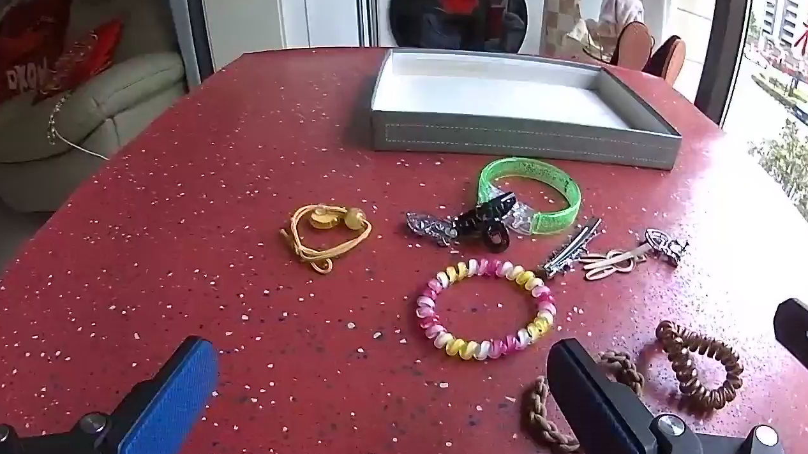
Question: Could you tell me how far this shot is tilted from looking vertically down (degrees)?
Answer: 50°

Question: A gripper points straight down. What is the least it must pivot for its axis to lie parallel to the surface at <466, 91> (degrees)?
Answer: 89°

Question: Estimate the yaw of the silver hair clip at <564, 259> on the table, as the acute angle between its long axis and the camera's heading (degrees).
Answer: 48°

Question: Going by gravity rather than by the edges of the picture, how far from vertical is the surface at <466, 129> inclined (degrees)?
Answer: 3°

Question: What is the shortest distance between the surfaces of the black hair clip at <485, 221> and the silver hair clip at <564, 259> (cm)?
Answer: 2.6 centimeters

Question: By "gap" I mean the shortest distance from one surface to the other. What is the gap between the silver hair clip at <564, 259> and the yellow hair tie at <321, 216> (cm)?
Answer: 10.4 centimeters

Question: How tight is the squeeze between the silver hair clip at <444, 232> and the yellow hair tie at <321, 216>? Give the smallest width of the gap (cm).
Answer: 2.2 centimeters

